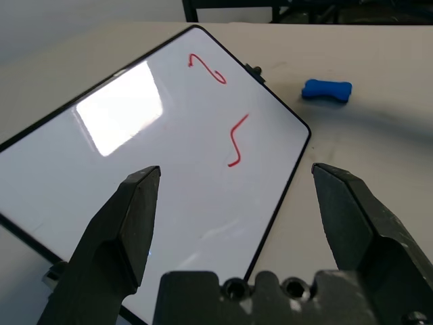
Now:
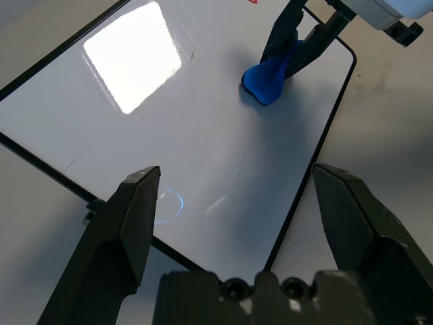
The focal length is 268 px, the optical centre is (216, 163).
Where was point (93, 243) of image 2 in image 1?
on the gripper
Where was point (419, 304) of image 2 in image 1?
on the gripper
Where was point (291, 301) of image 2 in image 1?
on the gripper
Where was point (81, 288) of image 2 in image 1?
on the gripper
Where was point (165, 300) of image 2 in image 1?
on the gripper
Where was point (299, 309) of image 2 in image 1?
on the gripper
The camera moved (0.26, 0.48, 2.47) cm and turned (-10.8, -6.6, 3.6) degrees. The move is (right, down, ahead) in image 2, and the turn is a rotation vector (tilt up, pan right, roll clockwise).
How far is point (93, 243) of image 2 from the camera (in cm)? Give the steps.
Match in image 1: it moves with the camera, so can't triangulate
Depth by eye ≈ 6.8 cm
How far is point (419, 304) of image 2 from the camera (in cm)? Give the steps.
Match in image 1: it moves with the camera, so can't triangulate
Depth by eye ≈ 6.5 cm
